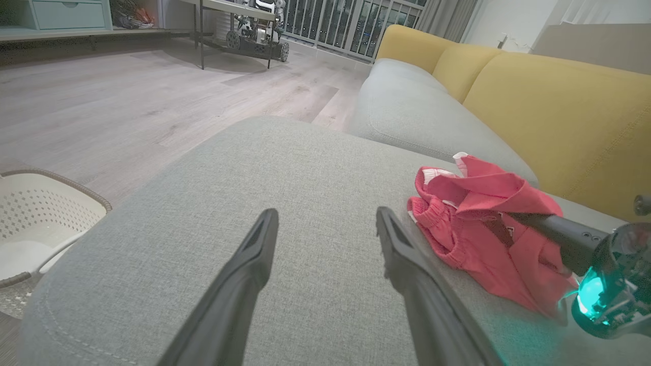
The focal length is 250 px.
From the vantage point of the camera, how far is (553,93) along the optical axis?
0.822 m

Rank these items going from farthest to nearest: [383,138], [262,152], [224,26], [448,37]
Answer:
1. [448,37]
2. [224,26]
3. [383,138]
4. [262,152]

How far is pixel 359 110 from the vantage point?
0.966 m

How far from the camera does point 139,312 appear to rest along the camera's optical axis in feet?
0.580

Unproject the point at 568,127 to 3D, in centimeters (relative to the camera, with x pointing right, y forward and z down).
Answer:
(73.3, 71.7, -20.3)

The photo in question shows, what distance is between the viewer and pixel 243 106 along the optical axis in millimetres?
1503

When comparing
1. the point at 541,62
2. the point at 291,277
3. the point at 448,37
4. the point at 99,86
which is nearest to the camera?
the point at 291,277

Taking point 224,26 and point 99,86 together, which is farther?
point 224,26

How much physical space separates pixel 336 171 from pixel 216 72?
2.007 meters

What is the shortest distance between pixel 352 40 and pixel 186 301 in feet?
14.143

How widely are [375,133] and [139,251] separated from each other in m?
0.619

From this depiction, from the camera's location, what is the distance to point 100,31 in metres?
1.529

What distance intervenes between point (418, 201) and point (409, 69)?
2140mm

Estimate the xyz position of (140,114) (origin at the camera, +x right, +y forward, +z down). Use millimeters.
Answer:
(-858, 1124, -370)

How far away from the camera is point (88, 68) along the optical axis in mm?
1399

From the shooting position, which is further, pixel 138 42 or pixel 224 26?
pixel 224 26

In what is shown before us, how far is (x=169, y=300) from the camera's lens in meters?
0.186

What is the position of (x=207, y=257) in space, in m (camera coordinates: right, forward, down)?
(-0.103, 0.215, 0.055)

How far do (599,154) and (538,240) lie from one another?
672 mm

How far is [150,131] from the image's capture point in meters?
1.034

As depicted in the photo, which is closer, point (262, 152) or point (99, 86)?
point (262, 152)

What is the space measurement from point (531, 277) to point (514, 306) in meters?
0.040

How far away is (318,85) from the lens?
2.365 meters
